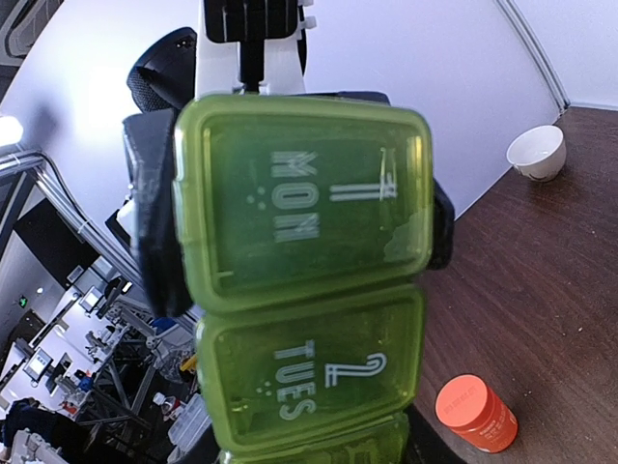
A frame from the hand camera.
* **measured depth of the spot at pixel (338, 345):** 70mm
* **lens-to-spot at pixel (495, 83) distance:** 589mm
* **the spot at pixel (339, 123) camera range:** 61mm
